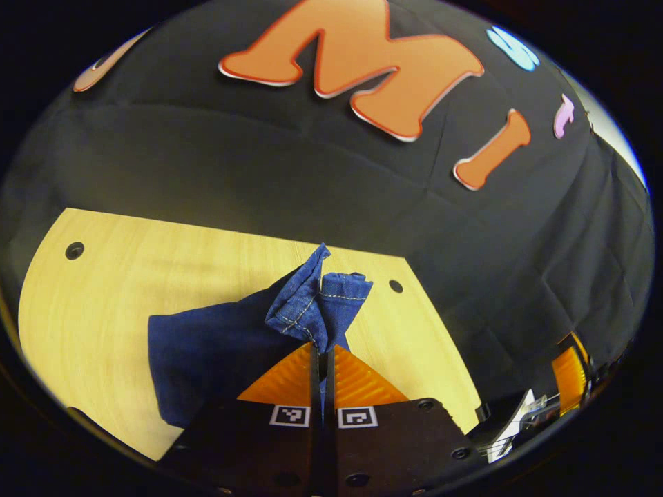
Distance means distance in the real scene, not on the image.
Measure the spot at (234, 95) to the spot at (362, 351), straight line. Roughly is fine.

0.58 m

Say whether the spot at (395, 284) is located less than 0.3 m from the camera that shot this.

no

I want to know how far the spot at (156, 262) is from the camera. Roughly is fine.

0.36 m

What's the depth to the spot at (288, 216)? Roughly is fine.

0.50 m

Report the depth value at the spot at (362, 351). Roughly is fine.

0.41 m

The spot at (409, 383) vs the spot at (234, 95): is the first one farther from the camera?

yes

